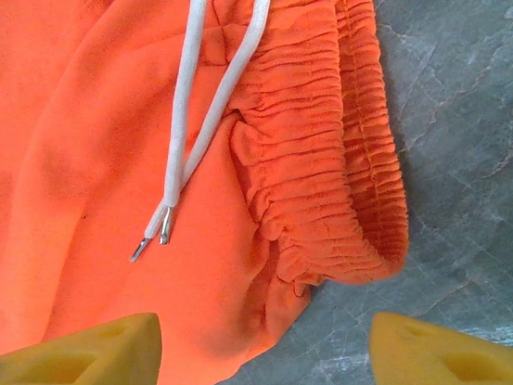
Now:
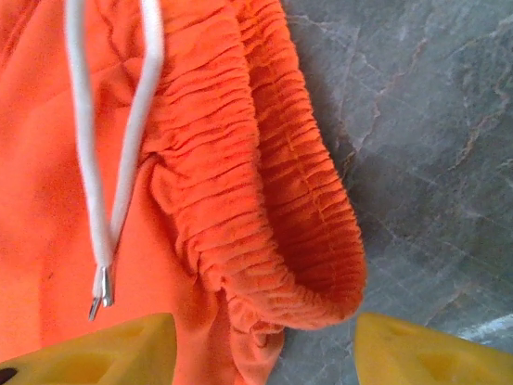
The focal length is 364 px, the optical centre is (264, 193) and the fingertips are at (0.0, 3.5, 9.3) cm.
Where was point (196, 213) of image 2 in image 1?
[275, 167]
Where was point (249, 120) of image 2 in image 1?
[336, 96]
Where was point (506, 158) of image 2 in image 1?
out of view
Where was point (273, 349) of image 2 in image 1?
[305, 301]
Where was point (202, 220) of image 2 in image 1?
[281, 173]
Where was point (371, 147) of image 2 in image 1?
[421, 147]
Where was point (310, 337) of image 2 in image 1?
[324, 304]
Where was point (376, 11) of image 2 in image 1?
[452, 35]
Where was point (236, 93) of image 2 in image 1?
[327, 71]
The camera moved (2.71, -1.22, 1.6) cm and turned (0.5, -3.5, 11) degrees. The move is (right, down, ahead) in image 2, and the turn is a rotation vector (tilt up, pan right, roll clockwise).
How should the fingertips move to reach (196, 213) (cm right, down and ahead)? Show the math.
Match in image 1: (275, 167)
Lens distortion: small
With the camera's turn undone = (275, 167) rotated by (-0.5, 3.5, -11) degrees = (292, 166)
Disparity in x = 292 − 196 = 96 px
Pixels from centre = 292 − 264 = 28 px
Depth = (focal length × move right − pixels from centre × move ahead) ÷ disparity = (364 × 2.71 − 28 × 1.6) ÷ 96 = (986.44 − 44.8) ÷ 96 = 941.64 ÷ 96 = 9.8 cm
Right of the camera = (x − centre x) × depth ÷ focal length = (196 − 264) × 9.8 ÷ 364 = -1.8 cm
Down from the camera = (y − centre y) × depth ÷ focal length = (213 − 193) × 9.8 ÷ 364 = 0.5 cm
Offset = (right, down, depth) − fingertips = (-1.8, 0.5, 9.8) − (0.0, 3.5, 9.3) = (-1.8, -3.0, 0.5) cm
Between the fingers? no
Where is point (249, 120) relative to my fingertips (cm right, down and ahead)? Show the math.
Match in image 1: (336, 96)
Lens distortion: small
With the camera's turn undone = (336, 96) rotated by (-0.5, 3.5, -11) degrees = (339, 84)
Disparity in x = 339 − 249 = 90 px
Pixels from centre = 339 − 264 = 75 px
Depth = (focal length × move right − pixels from centre × move ahead) ÷ disparity = (364 × 2.71 − 75 × 1.6) ÷ 90 = (986.44 − 120) ÷ 90 = 866.44 ÷ 90 = 9.6 cm
Right of the camera = (x − centre x) × depth ÷ focal length = (249 − 264) × 9.6 ÷ 364 = -0.4 cm
Down from the camera = (y − centre y) × depth ÷ focal length = (120 − 193) × 9.6 ÷ 364 = -1.9 cm
Offset = (right, down, depth) − fingertips = (-0.4, -1.9, 9.6) − (0.0, 3.5, 9.3) = (-0.4, -5.4, 0.3) cm
Between the fingers? no
